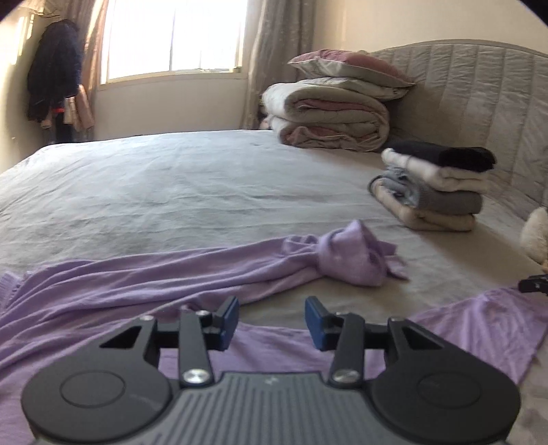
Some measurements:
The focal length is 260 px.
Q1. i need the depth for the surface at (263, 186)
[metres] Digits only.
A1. 0.520

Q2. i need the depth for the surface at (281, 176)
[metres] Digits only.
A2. 0.593

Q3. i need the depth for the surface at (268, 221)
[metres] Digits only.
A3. 0.380

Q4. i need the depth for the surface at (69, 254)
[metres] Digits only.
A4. 0.262

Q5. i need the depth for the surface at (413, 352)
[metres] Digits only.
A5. 0.065

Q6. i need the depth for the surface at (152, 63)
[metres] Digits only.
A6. 1.846

